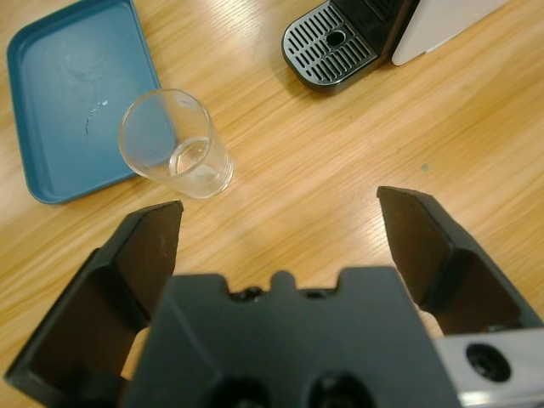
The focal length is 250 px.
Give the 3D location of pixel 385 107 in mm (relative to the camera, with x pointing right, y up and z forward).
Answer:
(115, 121, 270)

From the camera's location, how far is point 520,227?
247mm

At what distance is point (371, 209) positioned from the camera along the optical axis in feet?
0.84

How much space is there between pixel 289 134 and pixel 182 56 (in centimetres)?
15.7

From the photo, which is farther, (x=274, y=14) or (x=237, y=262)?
(x=274, y=14)

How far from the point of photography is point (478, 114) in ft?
0.87

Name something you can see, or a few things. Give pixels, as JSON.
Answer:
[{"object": "glass tumbler", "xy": [175, 144]}]

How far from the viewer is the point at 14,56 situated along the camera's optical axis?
0.948 ft

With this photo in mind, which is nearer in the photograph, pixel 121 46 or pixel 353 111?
pixel 353 111

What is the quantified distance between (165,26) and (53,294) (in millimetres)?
325

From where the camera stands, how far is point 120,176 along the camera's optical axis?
0.26 meters

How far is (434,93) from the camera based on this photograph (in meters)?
0.27

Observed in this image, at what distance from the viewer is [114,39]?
0.29m

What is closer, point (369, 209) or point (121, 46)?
point (369, 209)

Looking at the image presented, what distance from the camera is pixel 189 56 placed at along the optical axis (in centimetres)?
28.9

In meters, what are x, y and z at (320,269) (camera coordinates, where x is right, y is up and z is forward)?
(0.042, -0.049, 0.252)

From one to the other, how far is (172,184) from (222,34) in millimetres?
204

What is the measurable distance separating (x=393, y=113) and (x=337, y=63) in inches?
3.07
